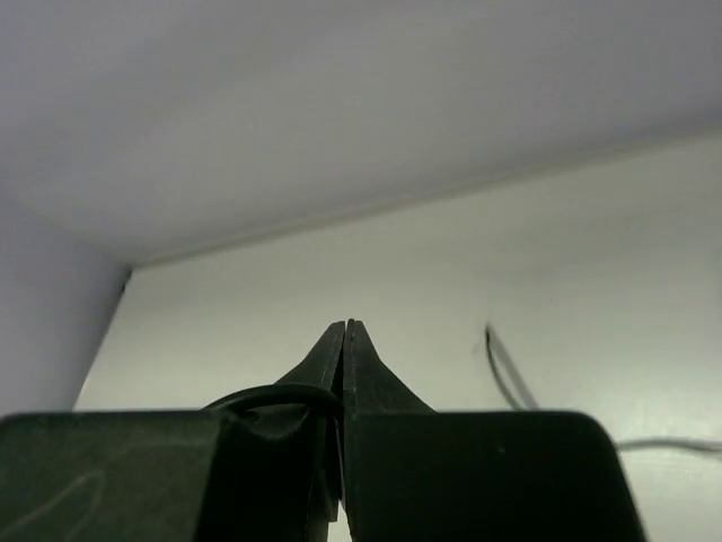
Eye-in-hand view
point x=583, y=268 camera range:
406 mm.
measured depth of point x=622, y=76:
379 mm.
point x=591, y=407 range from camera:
347 mm.
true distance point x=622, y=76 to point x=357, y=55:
230 mm.
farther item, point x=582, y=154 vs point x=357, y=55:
Point x=582, y=154.
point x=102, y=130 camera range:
529 mm.
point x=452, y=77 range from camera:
405 mm.
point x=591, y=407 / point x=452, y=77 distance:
305 mm.
